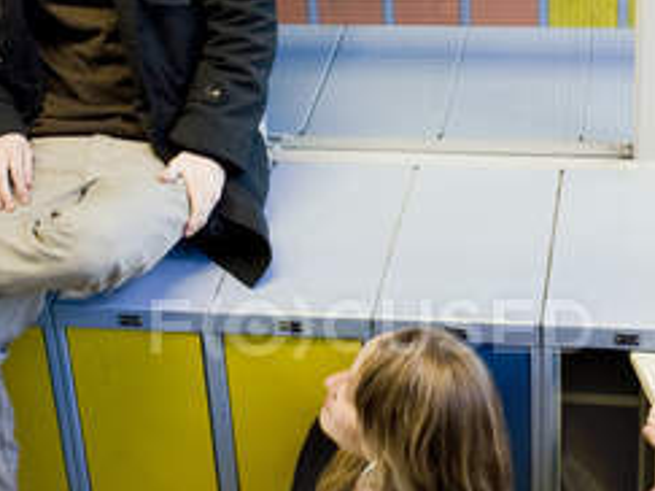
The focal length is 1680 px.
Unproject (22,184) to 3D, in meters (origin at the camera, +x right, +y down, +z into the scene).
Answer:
(-0.55, -0.11, 3.03)

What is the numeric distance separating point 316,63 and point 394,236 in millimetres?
477

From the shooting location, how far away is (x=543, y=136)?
11.1 ft

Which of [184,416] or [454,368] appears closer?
[454,368]

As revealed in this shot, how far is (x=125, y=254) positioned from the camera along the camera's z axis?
291 centimetres

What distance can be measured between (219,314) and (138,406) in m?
0.29

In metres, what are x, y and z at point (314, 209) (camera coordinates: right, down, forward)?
(-0.03, -0.07, 3.28)

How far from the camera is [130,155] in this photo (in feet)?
10.2

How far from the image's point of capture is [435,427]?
2.66 metres

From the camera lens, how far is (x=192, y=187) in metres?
2.99

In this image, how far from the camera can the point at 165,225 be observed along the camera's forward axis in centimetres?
297

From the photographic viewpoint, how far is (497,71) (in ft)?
11.1

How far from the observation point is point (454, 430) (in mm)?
2663

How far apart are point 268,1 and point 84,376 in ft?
2.53

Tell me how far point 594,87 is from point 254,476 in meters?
1.02

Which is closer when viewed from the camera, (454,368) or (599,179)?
(454,368)

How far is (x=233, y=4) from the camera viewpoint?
3034 mm

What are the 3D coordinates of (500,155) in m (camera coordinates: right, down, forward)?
(0.35, -0.18, 3.39)

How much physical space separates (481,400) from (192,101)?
0.80 metres

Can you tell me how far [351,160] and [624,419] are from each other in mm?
803
